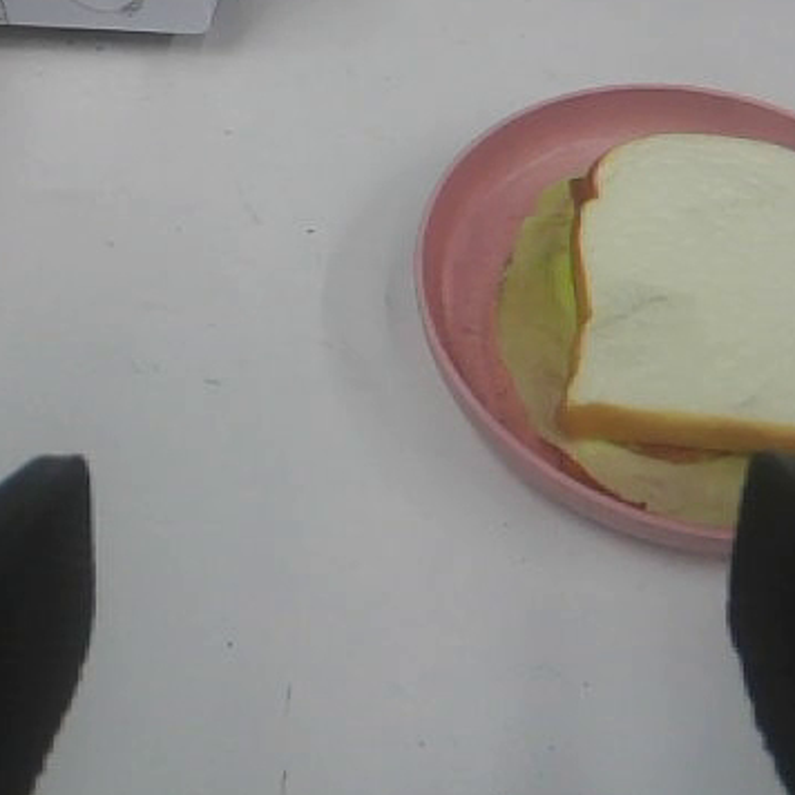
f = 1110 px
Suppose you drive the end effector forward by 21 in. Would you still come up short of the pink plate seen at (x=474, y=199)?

Nope

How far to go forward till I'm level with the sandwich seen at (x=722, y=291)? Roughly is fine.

0.25 m forward.

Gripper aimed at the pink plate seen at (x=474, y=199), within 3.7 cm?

Nope

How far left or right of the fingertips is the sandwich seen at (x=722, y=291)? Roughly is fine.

Around 0.11 m right.

